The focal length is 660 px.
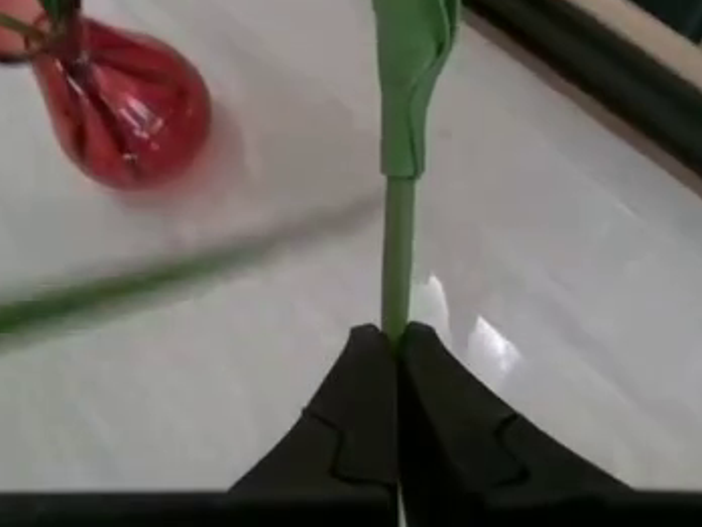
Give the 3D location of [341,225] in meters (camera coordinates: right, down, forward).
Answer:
(-0.004, -0.017, 0.280)

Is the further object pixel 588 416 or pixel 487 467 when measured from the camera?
pixel 588 416

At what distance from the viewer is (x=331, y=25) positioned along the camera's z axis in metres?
0.306

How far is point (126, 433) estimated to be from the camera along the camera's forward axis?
27.4 cm

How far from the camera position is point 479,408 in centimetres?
7.6

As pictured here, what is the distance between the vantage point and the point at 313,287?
10.84 inches

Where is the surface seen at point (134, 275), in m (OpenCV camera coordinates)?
(-0.098, 0.005, 0.292)

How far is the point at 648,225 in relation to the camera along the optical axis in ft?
0.842

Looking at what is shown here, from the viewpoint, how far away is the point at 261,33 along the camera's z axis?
312 millimetres

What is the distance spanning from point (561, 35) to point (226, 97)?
152 mm

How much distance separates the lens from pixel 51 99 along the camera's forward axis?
0.253 meters

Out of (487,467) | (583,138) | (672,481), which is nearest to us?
(487,467)

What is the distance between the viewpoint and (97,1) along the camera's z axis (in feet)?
1.103

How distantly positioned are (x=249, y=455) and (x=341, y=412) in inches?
7.97

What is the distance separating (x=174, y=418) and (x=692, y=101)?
0.243m

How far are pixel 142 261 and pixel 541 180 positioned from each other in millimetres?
177

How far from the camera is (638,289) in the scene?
0.251 m

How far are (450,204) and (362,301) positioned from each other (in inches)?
2.16

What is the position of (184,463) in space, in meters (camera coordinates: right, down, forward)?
(-0.068, 0.082, 0.266)

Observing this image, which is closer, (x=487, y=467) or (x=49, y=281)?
(x=487, y=467)

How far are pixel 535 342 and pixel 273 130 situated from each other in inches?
5.80

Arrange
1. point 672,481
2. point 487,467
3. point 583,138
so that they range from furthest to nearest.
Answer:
point 583,138
point 672,481
point 487,467

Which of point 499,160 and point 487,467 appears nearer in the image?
point 487,467
